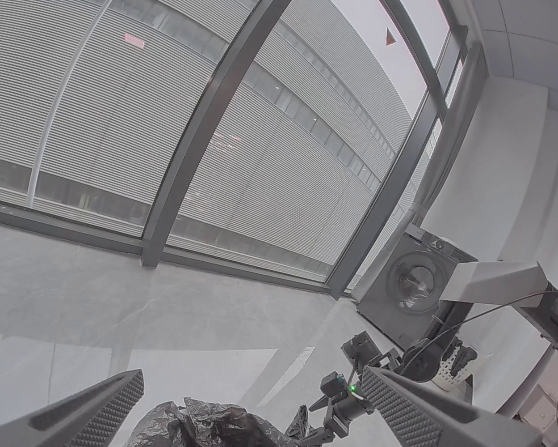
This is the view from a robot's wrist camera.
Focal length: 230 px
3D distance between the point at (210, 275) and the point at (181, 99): 78.9 cm
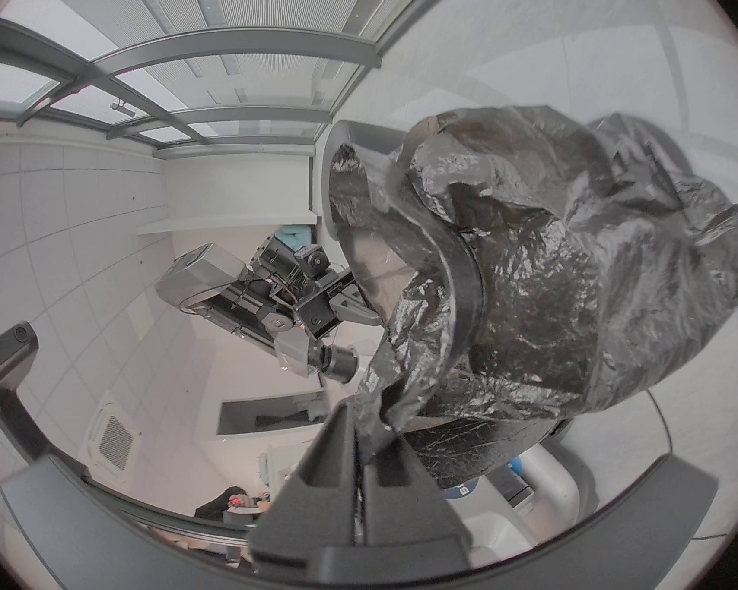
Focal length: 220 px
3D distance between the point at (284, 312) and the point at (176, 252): 438.2 cm
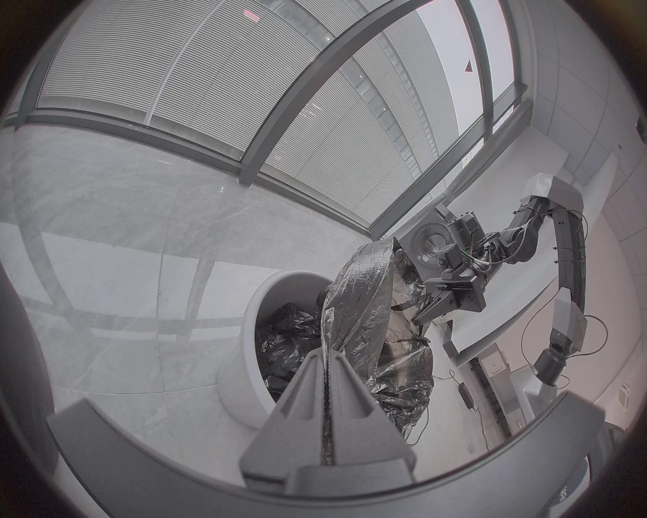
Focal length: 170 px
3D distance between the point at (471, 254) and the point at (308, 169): 105.3 cm
